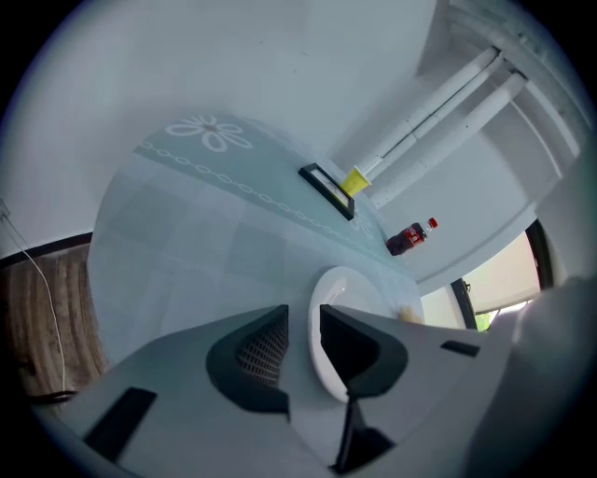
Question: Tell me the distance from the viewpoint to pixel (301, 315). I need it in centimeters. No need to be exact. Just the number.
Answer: 12

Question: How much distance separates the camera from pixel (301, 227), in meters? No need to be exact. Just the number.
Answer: 0.19

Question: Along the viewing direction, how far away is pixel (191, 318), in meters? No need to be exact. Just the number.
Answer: 0.07

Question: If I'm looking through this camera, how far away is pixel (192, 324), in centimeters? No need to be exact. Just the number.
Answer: 7

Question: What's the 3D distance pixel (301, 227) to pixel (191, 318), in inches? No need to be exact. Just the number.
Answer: 6

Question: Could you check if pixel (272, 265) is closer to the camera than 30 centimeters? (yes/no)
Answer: Yes.

